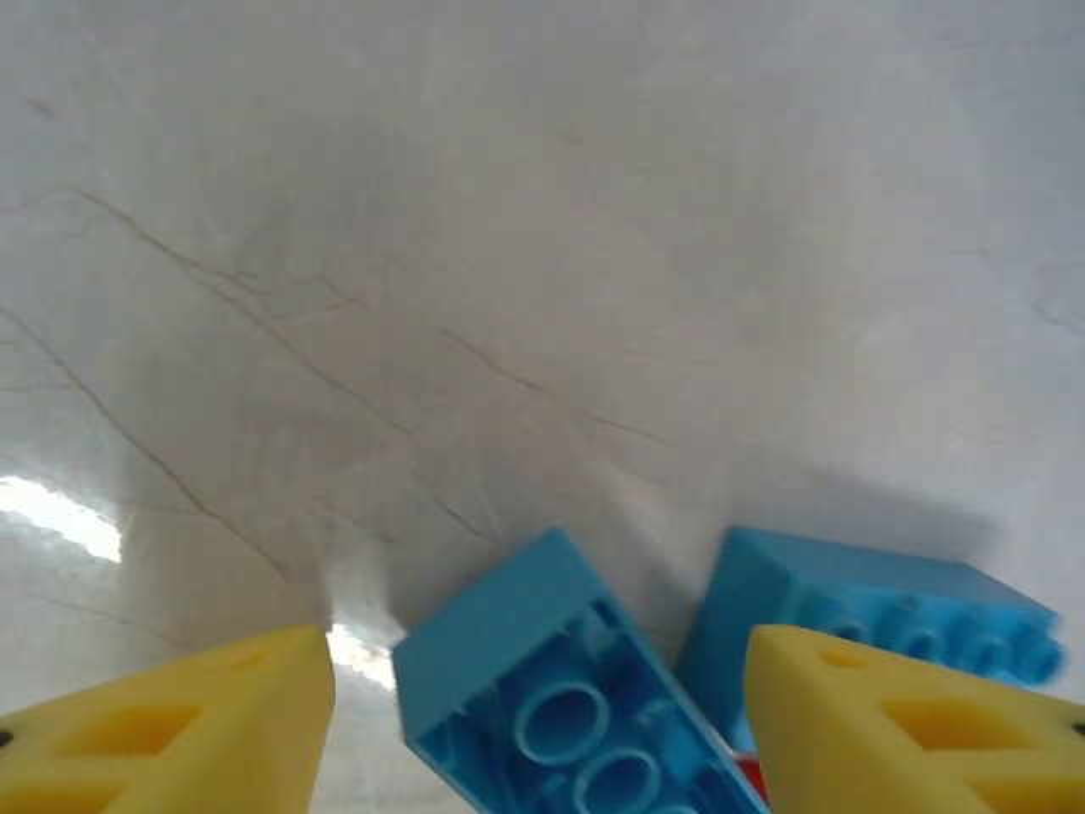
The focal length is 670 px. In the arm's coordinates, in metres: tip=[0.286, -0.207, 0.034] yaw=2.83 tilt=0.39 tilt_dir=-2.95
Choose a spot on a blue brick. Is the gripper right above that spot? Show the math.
Blue brick: pixel (539, 702)
Spot straight below the gripper: (538, 661)
Error right in the picture: about -0.001 m
Error up in the picture: about -0.003 m
Picture right, in the arm's axes = (cos(yaw), sin(yaw)) = (cos(2.83), sin(2.83)) = (-0.952, 0.307)
Picture up, in the arm's axes = (-sin(yaw), cos(yaw)) = (-0.307, -0.952)
Move = error right * picture right + error up * picture up = -0.001 * (-0.952, 0.307) + (-0.003) * (-0.307, -0.952) = (0.002, 0.003) m
New position = tip + move = (0.286, -0.207) + (0.002, 0.003) = (0.288, -0.204) m
Distance to move = sqrt(0.002^2 + 0.003^2) = 0.004 m
Lined up (within 0.02 m)? 0.004 < 0.02, so yes
